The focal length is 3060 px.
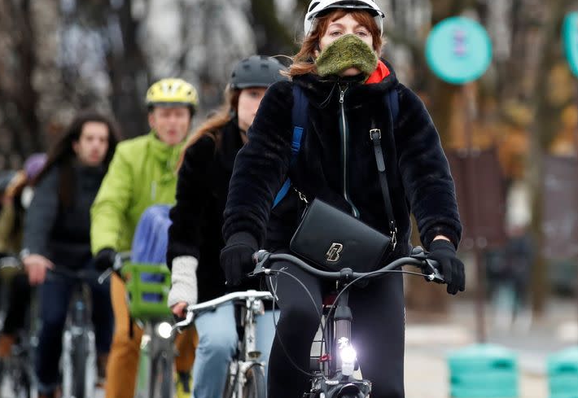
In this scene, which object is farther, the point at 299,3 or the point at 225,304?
the point at 299,3

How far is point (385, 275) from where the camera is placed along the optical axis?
9.51 meters

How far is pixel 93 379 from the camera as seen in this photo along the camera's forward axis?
16.2 m

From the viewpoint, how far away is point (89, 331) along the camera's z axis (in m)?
16.5

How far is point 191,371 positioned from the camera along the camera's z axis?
1437 centimetres

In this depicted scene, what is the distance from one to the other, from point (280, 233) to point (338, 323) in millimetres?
750

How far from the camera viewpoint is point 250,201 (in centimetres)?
951

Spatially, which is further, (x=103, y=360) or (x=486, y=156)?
(x=486, y=156)

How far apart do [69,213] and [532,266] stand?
32598 millimetres

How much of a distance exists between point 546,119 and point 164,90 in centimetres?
3607

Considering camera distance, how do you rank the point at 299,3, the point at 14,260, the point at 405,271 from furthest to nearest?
1. the point at 299,3
2. the point at 14,260
3. the point at 405,271

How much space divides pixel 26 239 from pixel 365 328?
775 cm

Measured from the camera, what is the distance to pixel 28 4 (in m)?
51.4

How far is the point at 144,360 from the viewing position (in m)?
13.5

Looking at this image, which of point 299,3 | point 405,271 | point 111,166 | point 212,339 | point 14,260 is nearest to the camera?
point 405,271

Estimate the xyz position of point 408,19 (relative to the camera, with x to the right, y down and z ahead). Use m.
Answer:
(2.16, -3.25, 55.47)

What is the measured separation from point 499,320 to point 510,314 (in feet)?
12.8

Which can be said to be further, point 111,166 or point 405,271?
point 111,166

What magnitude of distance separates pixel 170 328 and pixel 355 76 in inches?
104

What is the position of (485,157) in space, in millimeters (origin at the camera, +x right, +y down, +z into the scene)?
(1555, -328, 24187)

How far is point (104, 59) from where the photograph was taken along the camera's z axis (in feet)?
160

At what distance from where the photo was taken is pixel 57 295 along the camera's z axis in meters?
17.0

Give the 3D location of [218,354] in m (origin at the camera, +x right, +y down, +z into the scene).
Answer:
(-0.27, 0.59, 11.51)
